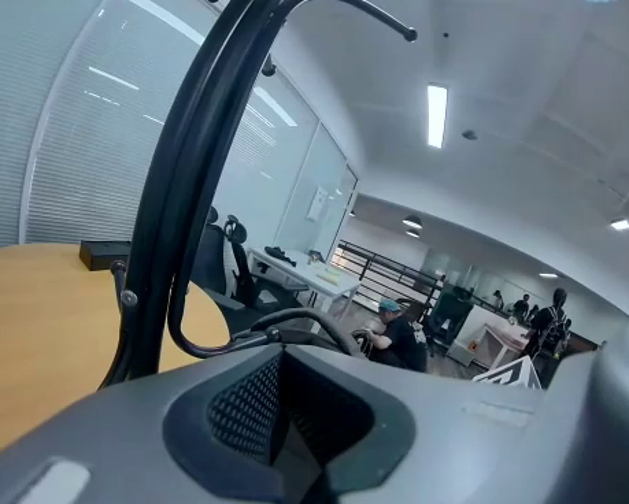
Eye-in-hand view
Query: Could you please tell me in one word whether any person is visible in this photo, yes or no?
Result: Yes
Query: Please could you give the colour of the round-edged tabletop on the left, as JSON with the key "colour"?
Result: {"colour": "light brown"}
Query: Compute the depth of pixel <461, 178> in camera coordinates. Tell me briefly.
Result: Estimated at 3.09 m.
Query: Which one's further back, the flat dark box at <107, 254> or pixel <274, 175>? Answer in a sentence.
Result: Pixel <274, 175> lies farther out.
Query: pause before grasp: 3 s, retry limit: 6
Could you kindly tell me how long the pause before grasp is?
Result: 3 seconds
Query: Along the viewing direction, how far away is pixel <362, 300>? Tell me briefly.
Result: 3.93 m from the camera.
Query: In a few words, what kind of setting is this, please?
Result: An indoor office or workspace
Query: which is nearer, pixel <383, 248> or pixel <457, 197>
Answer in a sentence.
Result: The nearer one is pixel <457, 197>.
